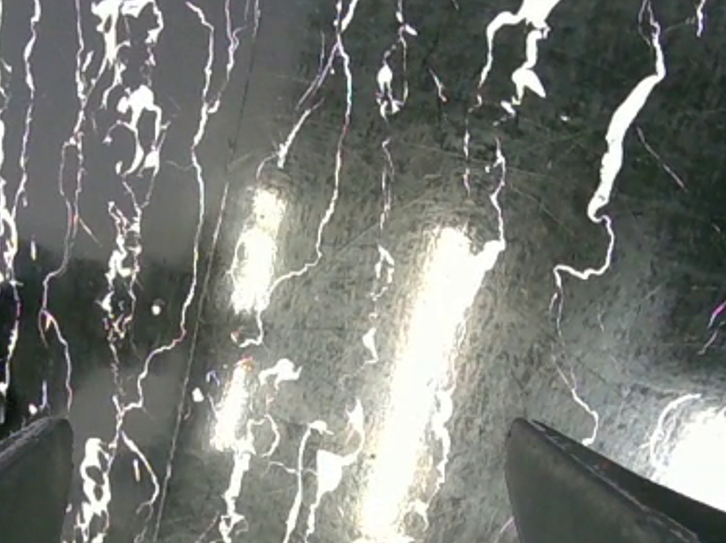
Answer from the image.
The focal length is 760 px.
point 680,154 depth value (centimeters) = 25.5
point 212,443 depth (centimeters) = 36.2
point 270,396 to point 266,518 straight line (centimeters) = 6.0
point 389,361 z distance from camera (centimeters) = 31.1
